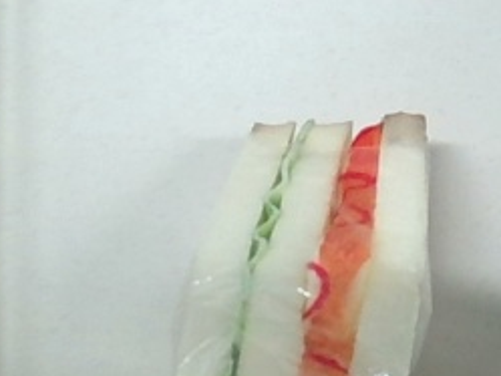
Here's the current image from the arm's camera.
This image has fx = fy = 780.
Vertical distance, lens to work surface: 9.3 inches
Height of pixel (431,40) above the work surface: 0.0 inches
